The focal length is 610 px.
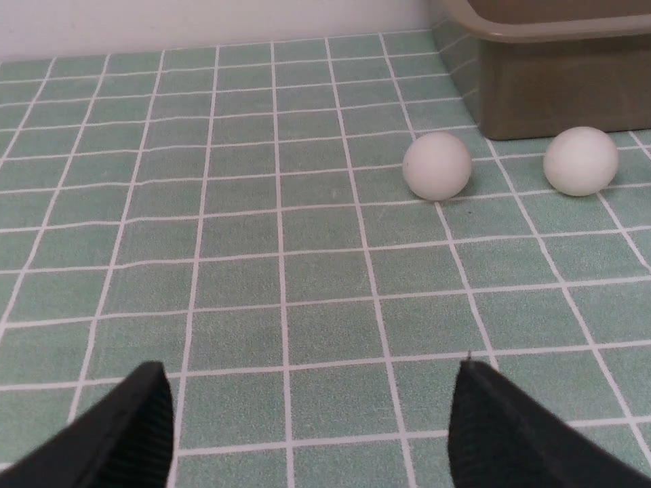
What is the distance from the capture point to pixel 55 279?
0.33 meters

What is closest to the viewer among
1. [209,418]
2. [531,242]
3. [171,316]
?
[209,418]

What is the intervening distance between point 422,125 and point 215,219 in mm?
171

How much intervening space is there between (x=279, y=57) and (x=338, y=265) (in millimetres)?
256

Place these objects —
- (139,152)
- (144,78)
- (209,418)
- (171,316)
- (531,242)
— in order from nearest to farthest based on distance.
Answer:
(209,418)
(171,316)
(531,242)
(139,152)
(144,78)

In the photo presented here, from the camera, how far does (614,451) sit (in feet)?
0.86

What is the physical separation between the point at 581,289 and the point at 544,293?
0.02 m

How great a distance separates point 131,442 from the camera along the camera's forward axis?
0.298 ft

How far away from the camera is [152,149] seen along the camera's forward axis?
0.43 m

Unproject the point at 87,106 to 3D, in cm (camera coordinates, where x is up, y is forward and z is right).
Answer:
(10.6, 46.9, -18.4)

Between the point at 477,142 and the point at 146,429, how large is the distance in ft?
1.21

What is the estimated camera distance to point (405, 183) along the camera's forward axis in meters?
0.40

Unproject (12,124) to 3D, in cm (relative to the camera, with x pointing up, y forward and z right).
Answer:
(9.0, 45.2, -23.4)

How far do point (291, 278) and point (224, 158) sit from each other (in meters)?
0.13

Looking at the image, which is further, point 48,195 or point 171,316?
point 48,195

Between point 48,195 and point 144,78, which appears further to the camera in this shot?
point 144,78

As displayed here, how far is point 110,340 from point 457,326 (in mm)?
174

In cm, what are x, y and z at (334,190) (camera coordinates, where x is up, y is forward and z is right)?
(3.5, 39.2, 0.6)

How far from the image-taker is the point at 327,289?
0.33 metres

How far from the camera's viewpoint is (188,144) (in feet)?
1.42

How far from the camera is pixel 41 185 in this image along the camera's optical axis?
15.63 inches

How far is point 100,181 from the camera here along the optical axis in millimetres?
399
